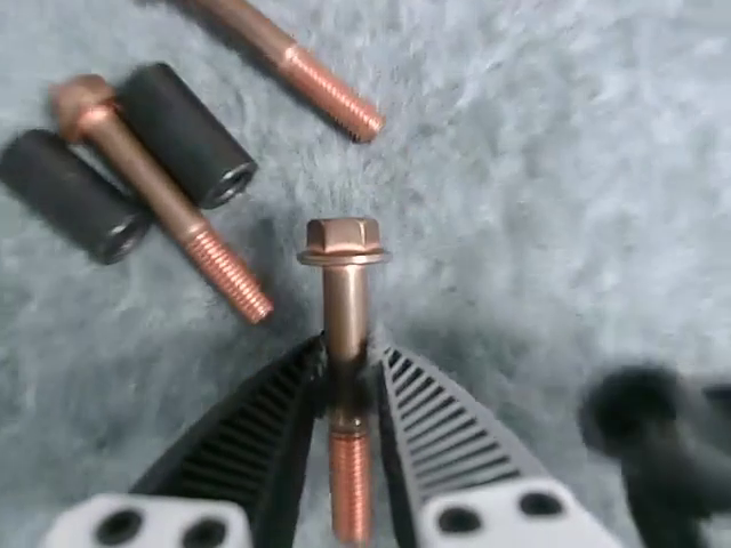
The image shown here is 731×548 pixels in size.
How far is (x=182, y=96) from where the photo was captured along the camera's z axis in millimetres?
123

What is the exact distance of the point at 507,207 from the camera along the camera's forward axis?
13.8 cm

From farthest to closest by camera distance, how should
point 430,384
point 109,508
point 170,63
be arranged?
point 170,63 → point 430,384 → point 109,508

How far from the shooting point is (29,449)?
13.8 centimetres

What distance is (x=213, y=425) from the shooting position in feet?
0.31

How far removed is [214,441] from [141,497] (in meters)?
0.02

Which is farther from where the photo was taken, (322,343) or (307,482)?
(307,482)

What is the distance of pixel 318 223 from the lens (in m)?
0.11

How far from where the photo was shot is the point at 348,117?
13.0 cm

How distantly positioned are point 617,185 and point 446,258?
49 mm

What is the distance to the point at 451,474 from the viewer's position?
0.267 ft

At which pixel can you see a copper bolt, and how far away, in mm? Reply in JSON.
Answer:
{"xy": [344, 287], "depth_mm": 110}

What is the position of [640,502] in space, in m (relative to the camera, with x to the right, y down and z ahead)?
(0.044, 0.037, 0.084)

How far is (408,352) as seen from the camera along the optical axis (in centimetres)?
11.4

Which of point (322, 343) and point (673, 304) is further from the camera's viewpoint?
point (673, 304)

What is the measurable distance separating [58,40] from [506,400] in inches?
5.95

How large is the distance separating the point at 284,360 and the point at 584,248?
84 millimetres

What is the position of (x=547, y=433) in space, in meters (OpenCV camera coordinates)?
(0.049, 0.043, 0.140)
